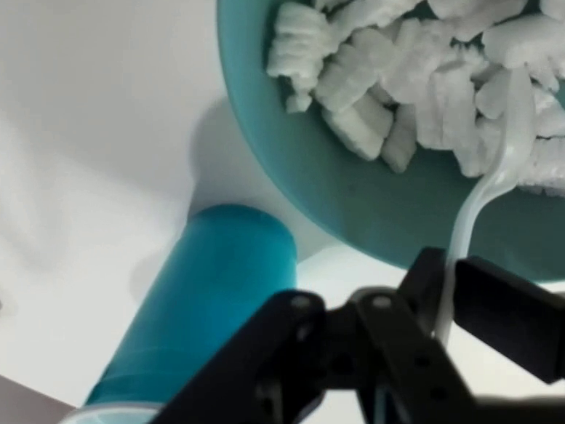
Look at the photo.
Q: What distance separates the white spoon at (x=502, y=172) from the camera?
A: It's about 166 mm away.
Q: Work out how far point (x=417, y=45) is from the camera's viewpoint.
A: Depth: 177 mm.
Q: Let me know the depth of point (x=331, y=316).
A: About 127 mm from the camera.
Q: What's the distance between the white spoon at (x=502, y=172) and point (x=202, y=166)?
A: Close to 146 mm.
